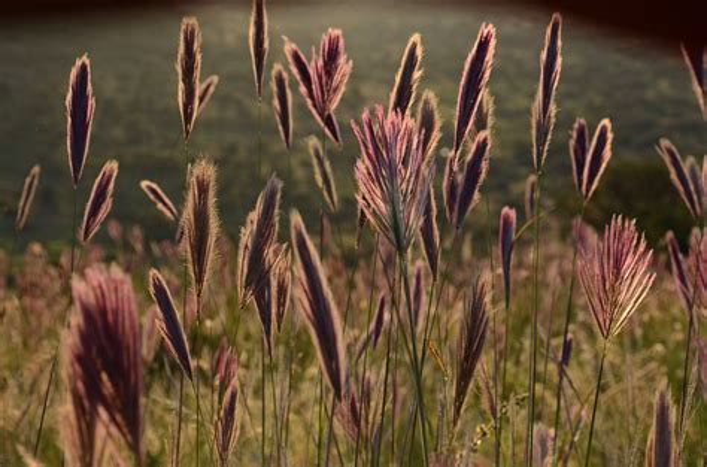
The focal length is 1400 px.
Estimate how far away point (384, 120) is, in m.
0.625
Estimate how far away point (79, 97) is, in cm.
75.6
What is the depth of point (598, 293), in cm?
70.7
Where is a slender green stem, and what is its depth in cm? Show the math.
Location: (534, 342)
Edges: (528, 464), (537, 172)
Span in pixels = √((537 − 528)² + (464 − 172)²) = 292 px
Actual span ≈ 19.0 cm
Depth = focal length × actual span / span in pixels = 1400 × 19.0 / 292 = 91.1 cm
